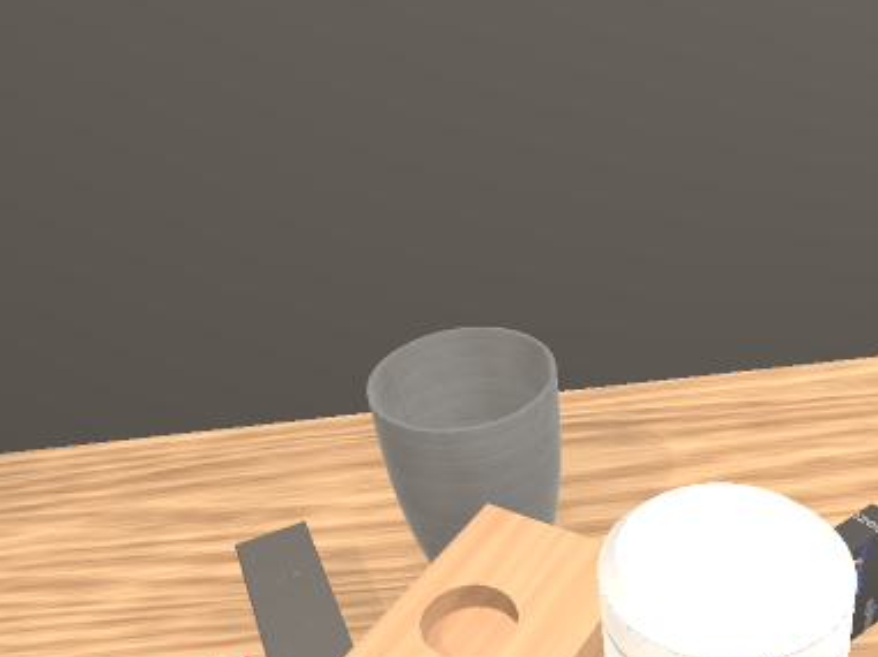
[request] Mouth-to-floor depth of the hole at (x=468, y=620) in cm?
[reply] Approximately 0.9 cm
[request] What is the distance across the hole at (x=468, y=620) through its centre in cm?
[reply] Approximately 2.9 cm
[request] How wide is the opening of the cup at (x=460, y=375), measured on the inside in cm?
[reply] Approximately 6.7 cm
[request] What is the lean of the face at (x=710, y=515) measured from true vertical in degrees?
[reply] Approximately 90 deg
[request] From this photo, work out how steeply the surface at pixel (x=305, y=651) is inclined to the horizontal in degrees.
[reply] Approximately 0 deg
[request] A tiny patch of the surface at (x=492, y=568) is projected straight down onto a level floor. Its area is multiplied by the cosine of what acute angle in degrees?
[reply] Approximately 0 deg
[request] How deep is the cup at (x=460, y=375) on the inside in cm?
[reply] Approximately 8.5 cm
